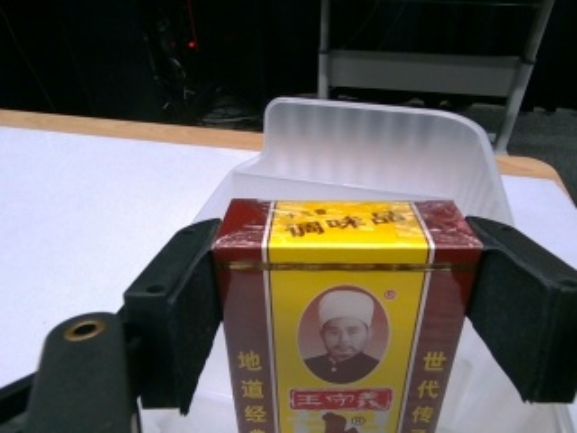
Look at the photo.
the point at (x=525, y=168) camera range = 37.4 cm
the point at (x=567, y=367) camera range = 6.6 cm
the point at (x=567, y=125) camera range = 185.1 cm
the point at (x=377, y=67) camera range = 154.3 cm
